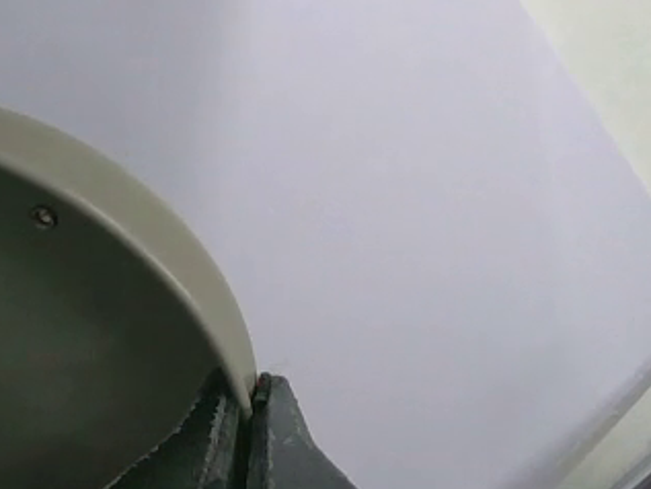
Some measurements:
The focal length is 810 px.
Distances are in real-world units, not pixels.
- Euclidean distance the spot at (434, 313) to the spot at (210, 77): 32.2 centimetres
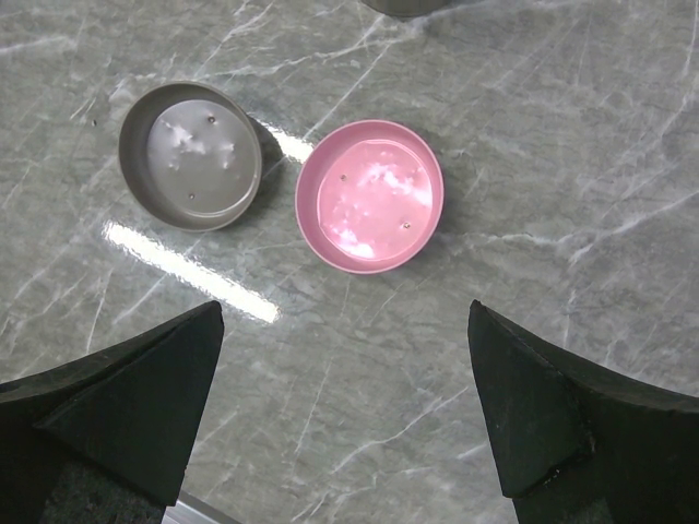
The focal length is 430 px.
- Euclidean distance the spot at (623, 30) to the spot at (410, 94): 16.3 centimetres
